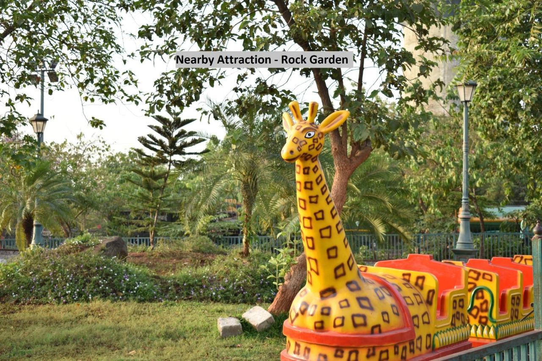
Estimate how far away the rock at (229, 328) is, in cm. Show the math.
Endpoints: (217, 327), (242, 327)
Physical span ≈ 34.4 cm
Apparent span = 242 − 217 = 25 px
Focal length ≈ 590 px
Distance = focal length × physical span ÷ apparent span = 590 × 34.4 ÷ 25 = 811.8 cm
